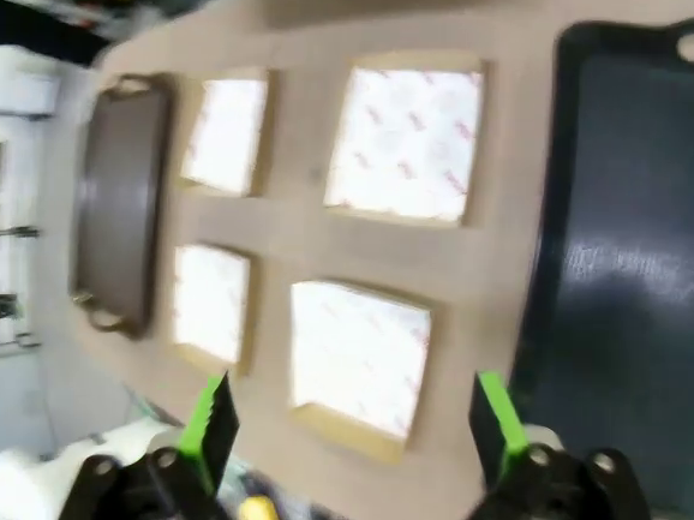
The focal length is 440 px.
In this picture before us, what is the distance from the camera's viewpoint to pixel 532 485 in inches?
3.18

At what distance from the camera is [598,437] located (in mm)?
281

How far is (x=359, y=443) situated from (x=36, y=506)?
560 millimetres

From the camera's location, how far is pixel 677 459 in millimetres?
244

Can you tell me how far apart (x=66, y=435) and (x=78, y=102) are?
103.89 inches

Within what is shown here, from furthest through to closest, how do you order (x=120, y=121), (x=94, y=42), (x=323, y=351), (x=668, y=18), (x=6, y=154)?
(x=6, y=154) > (x=94, y=42) > (x=120, y=121) > (x=323, y=351) > (x=668, y=18)

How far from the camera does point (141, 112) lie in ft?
1.98

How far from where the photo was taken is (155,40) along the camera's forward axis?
1.955ft

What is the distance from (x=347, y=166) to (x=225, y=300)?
0.705ft

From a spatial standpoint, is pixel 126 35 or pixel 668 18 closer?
pixel 668 18

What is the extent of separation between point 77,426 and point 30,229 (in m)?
1.71

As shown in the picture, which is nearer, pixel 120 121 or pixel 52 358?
pixel 120 121

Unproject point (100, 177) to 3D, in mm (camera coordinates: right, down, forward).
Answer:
(-437, -147, 678)

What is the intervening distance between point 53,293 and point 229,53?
3.16m

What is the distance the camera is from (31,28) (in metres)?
1.68

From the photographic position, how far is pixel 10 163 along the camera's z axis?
2.83 meters

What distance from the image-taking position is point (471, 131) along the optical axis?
0.33 meters

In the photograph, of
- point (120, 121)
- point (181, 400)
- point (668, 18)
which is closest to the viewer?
point (668, 18)

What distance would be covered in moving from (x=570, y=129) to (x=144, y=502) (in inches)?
13.04

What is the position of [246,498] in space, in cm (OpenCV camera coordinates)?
(-17.7, 42.0, 67.4)

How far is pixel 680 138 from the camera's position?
9.54 inches

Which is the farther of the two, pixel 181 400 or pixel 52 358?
pixel 52 358

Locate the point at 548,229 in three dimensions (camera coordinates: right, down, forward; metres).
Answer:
(0.145, -0.022, 0.292)
